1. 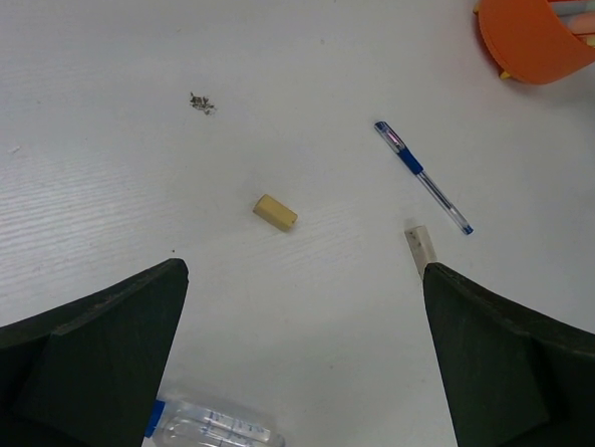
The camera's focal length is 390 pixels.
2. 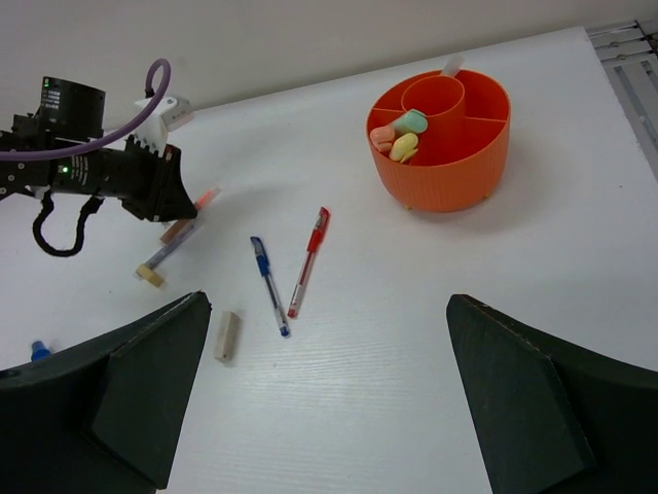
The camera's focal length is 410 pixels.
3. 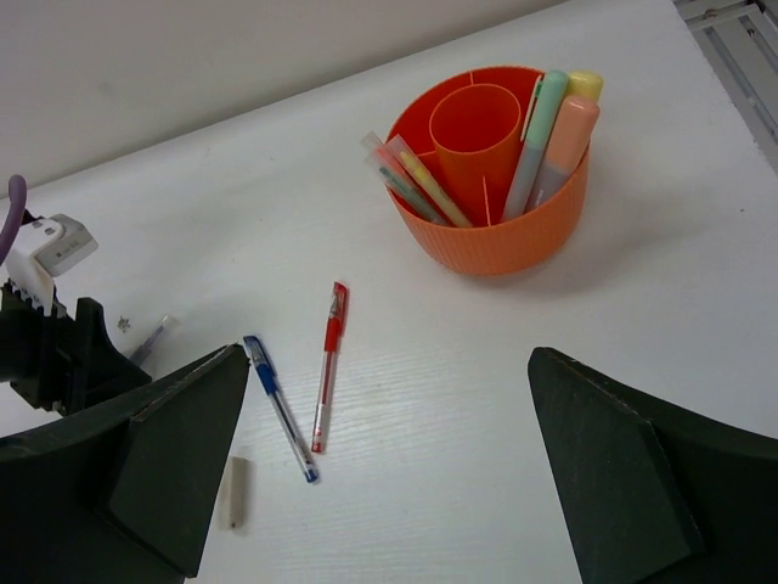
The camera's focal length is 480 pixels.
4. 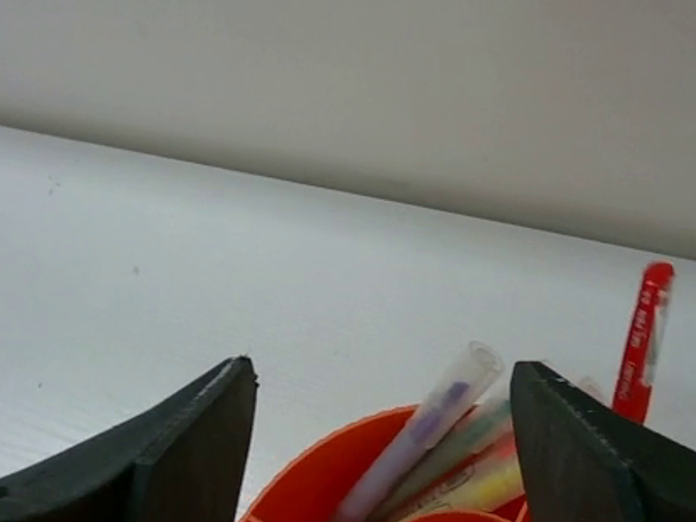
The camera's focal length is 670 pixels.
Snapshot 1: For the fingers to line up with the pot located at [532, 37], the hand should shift 22.8 cm to the right.
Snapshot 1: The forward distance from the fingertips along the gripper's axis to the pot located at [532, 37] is 32.7 cm.
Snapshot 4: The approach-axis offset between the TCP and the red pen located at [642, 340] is 11.8 cm.
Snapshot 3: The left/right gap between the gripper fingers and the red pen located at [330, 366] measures 4.7 cm to the left.
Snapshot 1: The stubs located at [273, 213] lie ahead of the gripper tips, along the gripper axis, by 12.2 cm.
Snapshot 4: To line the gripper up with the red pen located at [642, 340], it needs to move 13.3 cm to the right.
